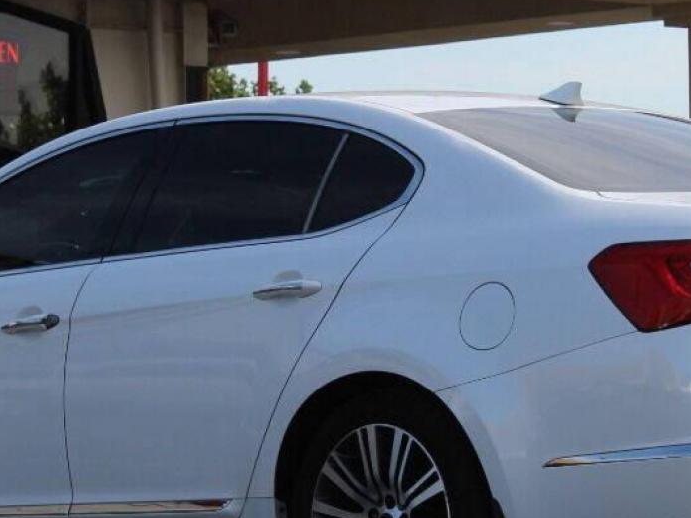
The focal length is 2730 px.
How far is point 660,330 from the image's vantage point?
6938mm

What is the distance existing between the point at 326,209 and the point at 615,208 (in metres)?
1.01

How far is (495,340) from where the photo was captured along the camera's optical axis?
7.17 meters

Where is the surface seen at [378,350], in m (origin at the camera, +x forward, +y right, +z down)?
(7.36, 0.09, 0.25)

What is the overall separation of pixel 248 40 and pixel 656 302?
66.2ft

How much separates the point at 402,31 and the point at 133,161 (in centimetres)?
1731

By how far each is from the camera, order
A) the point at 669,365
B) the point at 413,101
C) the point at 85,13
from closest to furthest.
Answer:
1. the point at 669,365
2. the point at 413,101
3. the point at 85,13

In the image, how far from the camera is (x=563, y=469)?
23.0 feet

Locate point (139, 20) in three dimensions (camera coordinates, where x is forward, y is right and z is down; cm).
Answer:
(2413, -183, -211)

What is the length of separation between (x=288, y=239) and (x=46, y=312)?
3.07ft

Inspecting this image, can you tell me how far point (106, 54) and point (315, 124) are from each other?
15.9 meters

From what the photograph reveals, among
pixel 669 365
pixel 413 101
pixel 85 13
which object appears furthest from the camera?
pixel 85 13

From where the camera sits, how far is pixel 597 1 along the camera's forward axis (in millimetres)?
23505

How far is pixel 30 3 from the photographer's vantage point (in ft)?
75.7

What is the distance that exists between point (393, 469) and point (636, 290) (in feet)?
2.88

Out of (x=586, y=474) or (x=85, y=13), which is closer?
(x=586, y=474)

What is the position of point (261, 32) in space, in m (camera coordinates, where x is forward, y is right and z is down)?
(26.88, -0.83, -2.24)

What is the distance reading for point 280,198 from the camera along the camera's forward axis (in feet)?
26.2

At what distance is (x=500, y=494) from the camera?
7.09 meters

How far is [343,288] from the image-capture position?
756 cm

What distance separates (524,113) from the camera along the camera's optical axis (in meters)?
8.13

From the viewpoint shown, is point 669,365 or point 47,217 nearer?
point 669,365

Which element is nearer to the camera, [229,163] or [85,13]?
[229,163]
